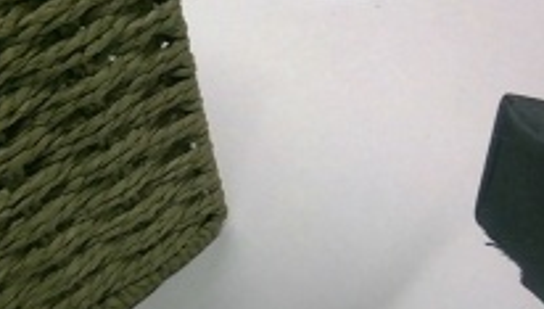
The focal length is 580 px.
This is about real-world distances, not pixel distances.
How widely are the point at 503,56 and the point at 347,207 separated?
0.110 m

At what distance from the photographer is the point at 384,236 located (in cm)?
19.2

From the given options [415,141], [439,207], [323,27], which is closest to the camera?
[439,207]

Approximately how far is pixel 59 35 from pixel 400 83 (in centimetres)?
16.3

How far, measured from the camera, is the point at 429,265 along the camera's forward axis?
7.20 inches

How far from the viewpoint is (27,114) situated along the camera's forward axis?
12.4 centimetres

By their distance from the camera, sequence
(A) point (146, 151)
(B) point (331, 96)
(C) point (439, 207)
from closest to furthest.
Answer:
(A) point (146, 151)
(C) point (439, 207)
(B) point (331, 96)

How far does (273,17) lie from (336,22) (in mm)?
33

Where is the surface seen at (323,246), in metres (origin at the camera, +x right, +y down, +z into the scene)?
(0.016, 0.030, 0.190)

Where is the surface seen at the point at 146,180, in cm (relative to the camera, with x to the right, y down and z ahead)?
(-3.6, 0.8, 16.0)

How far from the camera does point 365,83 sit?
252mm

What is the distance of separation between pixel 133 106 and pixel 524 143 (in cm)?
9.4

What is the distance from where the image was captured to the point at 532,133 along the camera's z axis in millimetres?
85

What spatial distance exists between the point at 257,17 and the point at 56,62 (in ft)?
0.627

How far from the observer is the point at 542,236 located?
85 millimetres

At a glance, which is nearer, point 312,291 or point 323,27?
point 312,291

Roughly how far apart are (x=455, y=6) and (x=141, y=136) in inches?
7.85

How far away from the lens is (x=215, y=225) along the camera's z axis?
7.54 inches

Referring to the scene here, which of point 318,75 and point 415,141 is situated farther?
point 318,75

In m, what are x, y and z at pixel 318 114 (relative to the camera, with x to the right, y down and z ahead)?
(0.018, -0.016, 0.240)

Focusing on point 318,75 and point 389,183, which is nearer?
point 389,183

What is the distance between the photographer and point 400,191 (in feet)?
0.674

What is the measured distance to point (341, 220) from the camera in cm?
19.8
